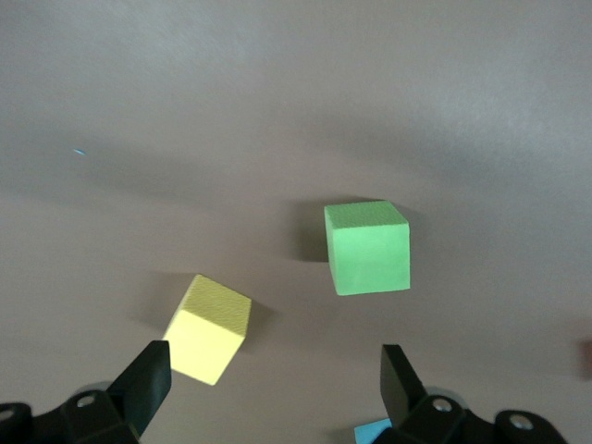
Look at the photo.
**To get the tool pointing straight at the green block @ (367, 247), which way do I go and by how much? Use centimetres. Format: JSON Use signs: + is right and up.**
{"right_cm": 6.3, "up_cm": 3.6}

**In order to align with the yellow block @ (206, 328), should the arm translate left or right? Format: JSON**
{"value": "left"}

**Would moving the gripper 6 cm in its pointing direction leave it still before the green block @ (367, 247)? Format: JSON**
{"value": true}

